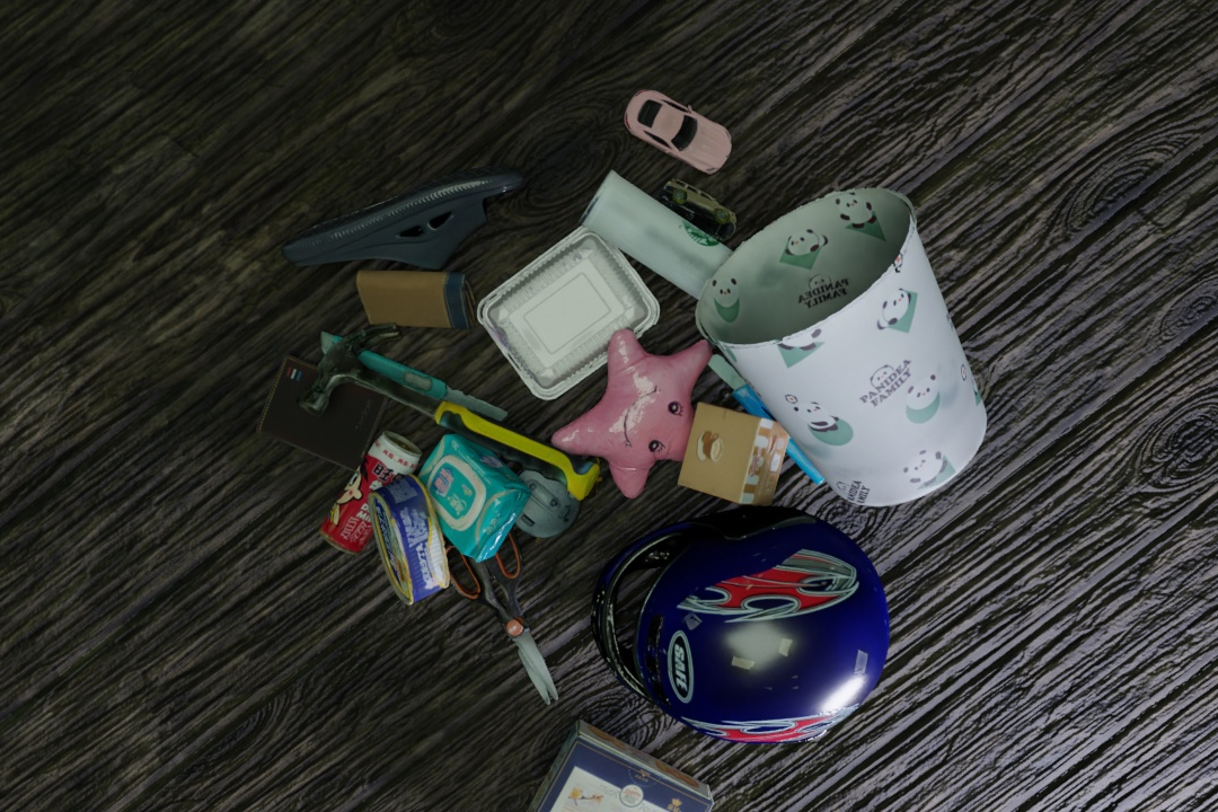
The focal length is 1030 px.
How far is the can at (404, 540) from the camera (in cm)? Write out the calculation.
Edges: (392, 481), (427, 597)
Physical size parallel to the image plane: about 13.2 cm
Size in the image = sqrt((427 - 392)^2 + (597 - 481)^2) = 121 px
Distance = focal length * physical size / size in the image = 1030 * 13.2 / 121 = 112.4 cm
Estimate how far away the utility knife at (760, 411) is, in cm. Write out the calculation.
Edges: (711, 357), (821, 485)
Physical size parallel to the image plane: about 19.1 cm
Size in the image = sqrt((821 - 711)^2 + (485 - 357)^2) = 169 px
Distance = focal length * physical size / size in the image = 1030 * 19.1 / 169 = 116.4 cm
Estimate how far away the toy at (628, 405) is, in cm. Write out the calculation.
Edges: (708, 342), (620, 490)
Physical size parallel to the image plane: about 18.9 cm
Size in the image = sqrt((708 - 620)^2 + (490 - 342)^2) = 172 px
Distance = focal length * physical size / size in the image = 1030 * 18.9 / 172 = 113.2 cm
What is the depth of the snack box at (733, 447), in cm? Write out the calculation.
Edges: (687, 443), (782, 468)
Physical size parallel to the image plane: about 10.7 cm
Size in the image = sqrt((782 - 687)^2 + (468 - 443)^2) = 98 px
Distance = focal length * physical size / size in the image = 1030 * 10.7 / 98 = 112.5 cm
